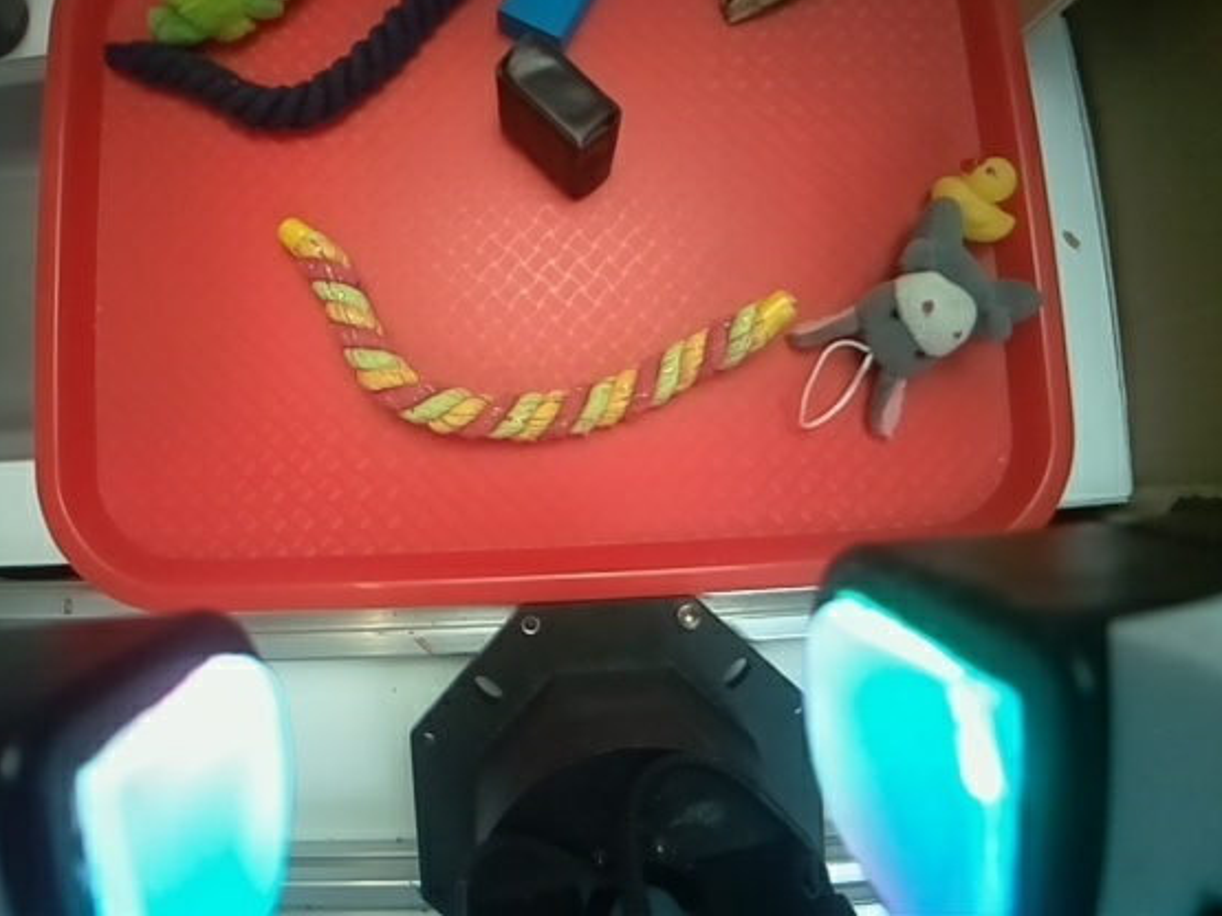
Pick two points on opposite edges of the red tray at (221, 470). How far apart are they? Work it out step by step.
True size ~ 41.1 cm
Edges: (43, 253), (1046, 213)
Size in the image = sqrt((1046 - 43)**2 + (253 - 213)**2) = 1004 px
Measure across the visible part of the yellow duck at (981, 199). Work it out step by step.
True size ~ 3.0 cm
Edges: (969, 171), (997, 238)
Size in the image = sqrt((997 - 969)**2 + (238 - 171)**2) = 73 px
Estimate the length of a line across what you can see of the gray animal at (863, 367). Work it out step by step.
True size ~ 9.0 cm
Edges: (801, 425), (976, 264)
Size in the image = sqrt((976 - 801)**2 + (425 - 264)**2) = 238 px
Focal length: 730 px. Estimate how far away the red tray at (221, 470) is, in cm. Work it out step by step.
Depth = focal length * true size / size in the image = 730 * 41.1 / 1004 = 29.9 cm
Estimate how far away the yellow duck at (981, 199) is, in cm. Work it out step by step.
Depth = focal length * true size / size in the image = 730 * 3.0 / 73 = 30.0 cm
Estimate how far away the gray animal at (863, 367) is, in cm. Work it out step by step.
Depth = focal length * true size / size in the image = 730 * 9.0 / 238 = 27.6 cm
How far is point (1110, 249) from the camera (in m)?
0.31
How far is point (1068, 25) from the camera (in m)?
0.32
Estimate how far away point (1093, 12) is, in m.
0.30
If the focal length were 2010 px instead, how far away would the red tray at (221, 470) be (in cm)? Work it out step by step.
Depth = focal length * true size / size in the image = 2010 * 41.1 / 1004 = 82.3 cm
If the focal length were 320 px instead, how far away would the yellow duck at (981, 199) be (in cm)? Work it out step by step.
Depth = focal length * true size / size in the image = 320 * 3.0 / 73 = 13.2 cm
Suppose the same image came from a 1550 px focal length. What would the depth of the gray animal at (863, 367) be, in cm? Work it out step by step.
Depth = focal length * true size / size in the image = 1550 * 9.0 / 238 = 58.6 cm
